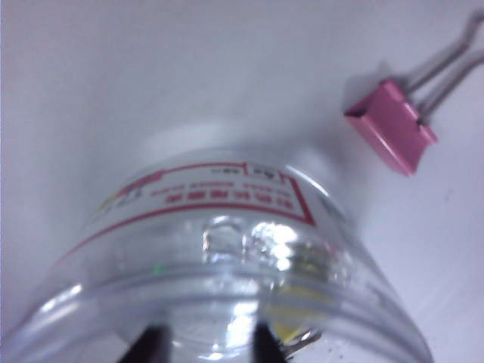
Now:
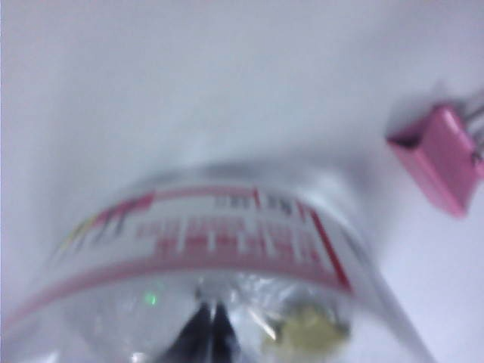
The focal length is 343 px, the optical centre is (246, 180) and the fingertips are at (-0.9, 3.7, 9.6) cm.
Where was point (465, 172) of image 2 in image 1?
[412, 137]
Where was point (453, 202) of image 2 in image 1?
[403, 163]
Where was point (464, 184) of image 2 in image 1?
[413, 148]
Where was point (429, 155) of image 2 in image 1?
[376, 123]
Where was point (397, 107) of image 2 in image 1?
[349, 85]
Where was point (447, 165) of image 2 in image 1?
[394, 131]
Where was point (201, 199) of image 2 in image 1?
[201, 170]
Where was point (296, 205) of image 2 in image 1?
[278, 173]
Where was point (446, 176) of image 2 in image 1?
[395, 142]
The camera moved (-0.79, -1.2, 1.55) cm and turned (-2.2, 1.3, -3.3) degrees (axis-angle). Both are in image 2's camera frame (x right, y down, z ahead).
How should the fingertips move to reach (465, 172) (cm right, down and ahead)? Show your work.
Match in image 1: (412, 137)
Lens distortion: small
Without the rotation = (412, 137) rotated by (2.2, -1.3, 3.3) degrees = (406, 133)
Disparity in x = 406 − 465 = -59 px
Pixels from centre = 406 − 246 = 160 px
Depth = (focal length × move right − pixels from centre × move ahead) / disparity = (343 × (-0.79) − 160 × 1.55) / (-59) = (-270.97 − 248) / (-59) = -518.97 / (-59) = 8.8 cm
Right of the camera = (x − centre x) × depth / focal length = (465 − 246) × 8.8 / 343 = 5.6 cm
Down from the camera = (y − centre y) × depth / focal length = (172 − 180) × 8.8 / 343 = -0.2 cm
From the fingertips = (right, down, depth) − fingertips = (5.6, -0.2, 8.8) − (-0.9, 3.7, 9.6) = (6.5, -3.9, -0.8) cm
Is that point where the fingertips would close? no
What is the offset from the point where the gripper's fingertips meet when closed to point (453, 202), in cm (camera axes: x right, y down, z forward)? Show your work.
Match in image 1: (403, 163)
Lens distortion: small
Without the rotation = (403, 163) rotated by (2.2, -1.3, 3.3) degrees = (395, 159)
Disparity in x = 395 − 453 = -58 px
Pixels from centre = 395 − 246 = 149 px
Depth = (focal length × move right − pixels from centre × move ahead) / disparity = (343 × (-0.79) − 149 × 1.55) / (-58) = (-270.97 − 230.95) / (-58) = -501.92 / (-58) = 8.7 cm
Right of the camera = (x − centre x) × depth / focal length = (453 − 246) × 8.7 / 343 = 5.3 cm
Down from the camera = (y − centre y) × depth / focal length = (202 − 180) × 8.7 / 343 = 0.6 cm
From the fingertips = (right, down, depth) − fingertips = (5.3, 0.6, 8.7) − (-0.9, 3.7, 9.6) = (6.2, -3.1, -0.9) cm
Is that point where the fingertips would close? no
